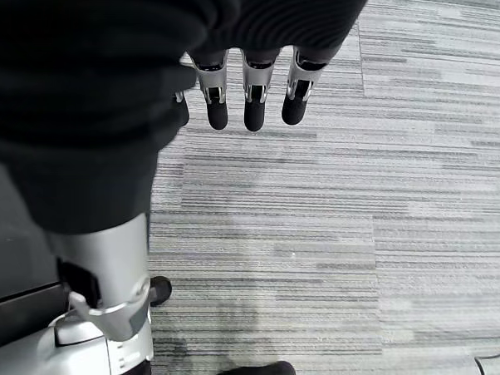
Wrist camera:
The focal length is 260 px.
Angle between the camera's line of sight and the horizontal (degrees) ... 78
